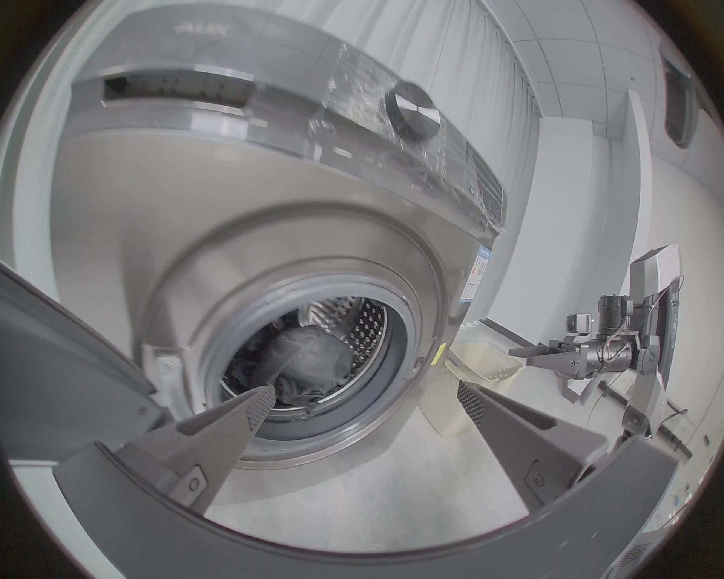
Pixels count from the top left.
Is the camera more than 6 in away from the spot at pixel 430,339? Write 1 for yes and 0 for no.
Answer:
1
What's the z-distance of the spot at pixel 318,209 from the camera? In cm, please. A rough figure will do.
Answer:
About 15 cm.
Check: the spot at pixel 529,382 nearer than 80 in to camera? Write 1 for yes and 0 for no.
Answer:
1
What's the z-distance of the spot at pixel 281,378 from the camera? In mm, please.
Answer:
About 364 mm.
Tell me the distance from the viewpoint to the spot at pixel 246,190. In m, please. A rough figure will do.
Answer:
About 0.11 m.
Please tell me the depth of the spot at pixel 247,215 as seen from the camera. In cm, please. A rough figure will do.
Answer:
About 12 cm.
